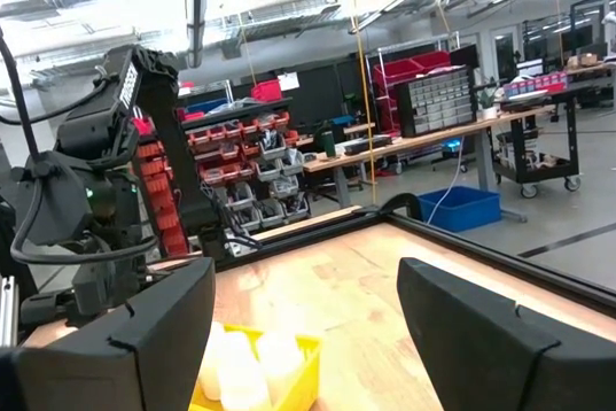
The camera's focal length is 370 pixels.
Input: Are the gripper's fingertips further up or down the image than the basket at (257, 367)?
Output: up
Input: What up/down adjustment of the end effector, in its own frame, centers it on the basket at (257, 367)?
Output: 17.6 centimeters down
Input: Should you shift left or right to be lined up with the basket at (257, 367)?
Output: left
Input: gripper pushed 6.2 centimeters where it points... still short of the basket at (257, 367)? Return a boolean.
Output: true
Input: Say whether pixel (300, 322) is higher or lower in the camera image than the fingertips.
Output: lower
